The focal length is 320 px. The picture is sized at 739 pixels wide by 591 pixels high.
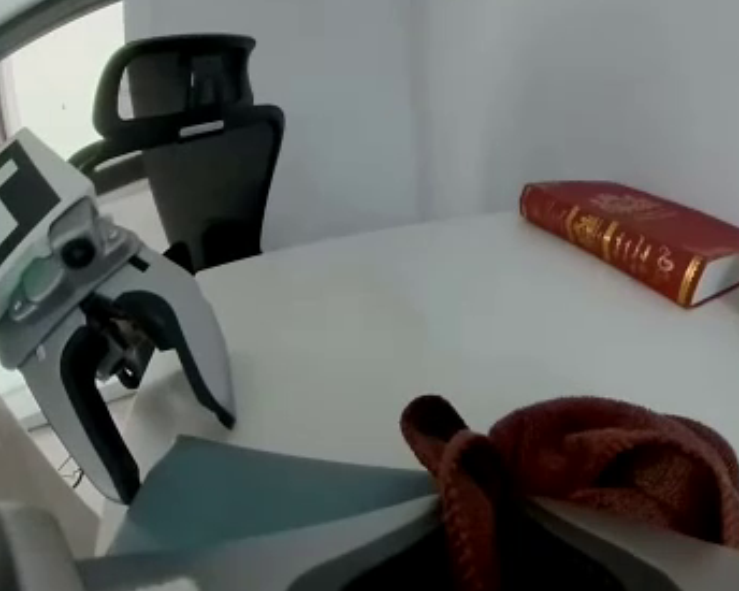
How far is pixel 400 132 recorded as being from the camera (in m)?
1.343

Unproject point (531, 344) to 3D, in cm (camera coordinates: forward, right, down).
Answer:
(19.8, 10.8, 3.2)

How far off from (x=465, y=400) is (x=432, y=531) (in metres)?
0.107

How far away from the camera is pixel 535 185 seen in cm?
39.3

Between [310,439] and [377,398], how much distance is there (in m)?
0.043

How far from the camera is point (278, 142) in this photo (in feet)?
2.886

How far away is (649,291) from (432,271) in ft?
0.703

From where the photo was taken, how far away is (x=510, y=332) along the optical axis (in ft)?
0.706

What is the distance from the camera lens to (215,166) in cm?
76.5

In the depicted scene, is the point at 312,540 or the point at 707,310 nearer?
the point at 312,540

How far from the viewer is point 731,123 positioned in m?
0.209

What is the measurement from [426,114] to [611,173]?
34.89 inches

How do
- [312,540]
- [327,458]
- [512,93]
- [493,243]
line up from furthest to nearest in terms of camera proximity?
1. [512,93]
2. [493,243]
3. [327,458]
4. [312,540]

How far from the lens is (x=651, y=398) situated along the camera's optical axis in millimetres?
132

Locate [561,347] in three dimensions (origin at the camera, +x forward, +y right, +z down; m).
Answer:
(0.189, 0.127, 0.033)

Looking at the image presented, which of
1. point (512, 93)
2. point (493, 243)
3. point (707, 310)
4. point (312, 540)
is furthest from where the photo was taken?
point (512, 93)

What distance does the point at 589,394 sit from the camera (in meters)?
0.149

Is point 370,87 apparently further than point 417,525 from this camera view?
Yes

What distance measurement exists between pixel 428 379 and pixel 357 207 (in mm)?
1339

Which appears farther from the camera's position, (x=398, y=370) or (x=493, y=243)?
(x=493, y=243)

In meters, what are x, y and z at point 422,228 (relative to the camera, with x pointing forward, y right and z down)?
(0.442, 0.068, -0.091)

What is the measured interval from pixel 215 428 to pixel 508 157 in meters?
0.792

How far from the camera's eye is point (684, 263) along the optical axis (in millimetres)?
185
